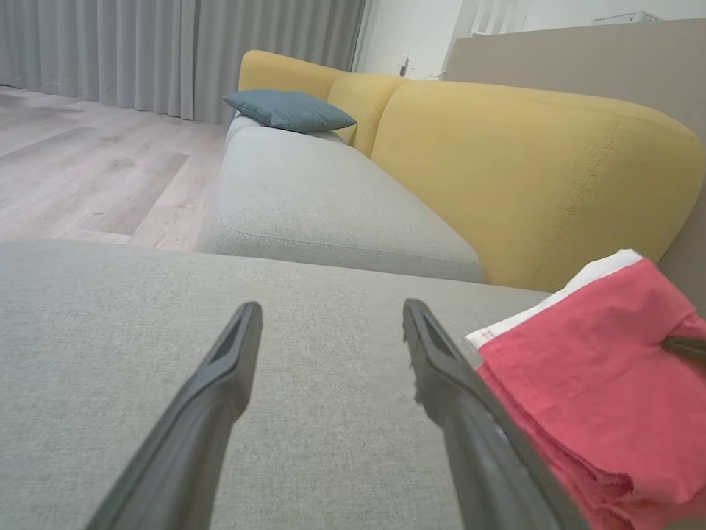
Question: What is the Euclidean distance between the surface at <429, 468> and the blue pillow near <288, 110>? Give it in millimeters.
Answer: 1607 mm.

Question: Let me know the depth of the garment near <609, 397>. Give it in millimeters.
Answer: 266 mm.

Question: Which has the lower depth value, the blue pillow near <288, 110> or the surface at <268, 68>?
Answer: The blue pillow near <288, 110>.

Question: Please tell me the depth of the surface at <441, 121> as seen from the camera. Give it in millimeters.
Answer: 1103 mm.

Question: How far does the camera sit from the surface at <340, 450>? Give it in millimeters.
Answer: 218 mm.

